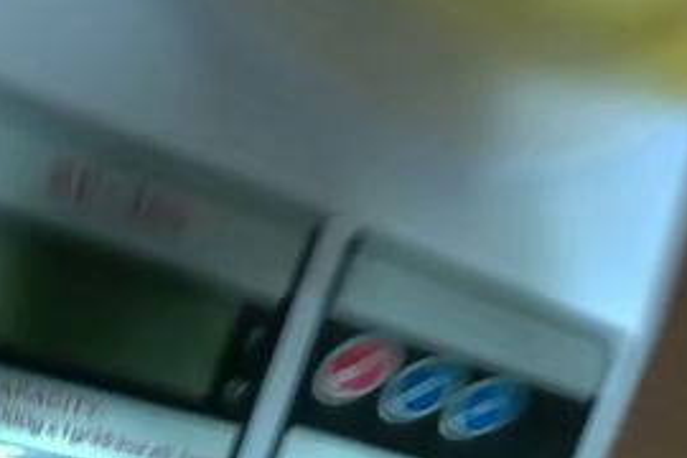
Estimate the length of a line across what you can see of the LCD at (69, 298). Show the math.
Actual size: about 2.1 cm
Opposite edges: (50, 367), (85, 242)
Apparent size = sqrt((85 - 50)^2 + (367 - 242)^2) = 130 px
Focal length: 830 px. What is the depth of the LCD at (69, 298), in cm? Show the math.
Depth = focal length * actual size / apparent size = 830 * 2.1 / 130 = 13.4 cm
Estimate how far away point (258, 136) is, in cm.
14.1
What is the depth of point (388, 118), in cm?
14.4
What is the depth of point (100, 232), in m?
0.13
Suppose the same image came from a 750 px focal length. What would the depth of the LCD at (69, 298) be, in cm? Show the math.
Depth = focal length * actual size / apparent size = 750 * 2.1 / 130 = 12.1 cm
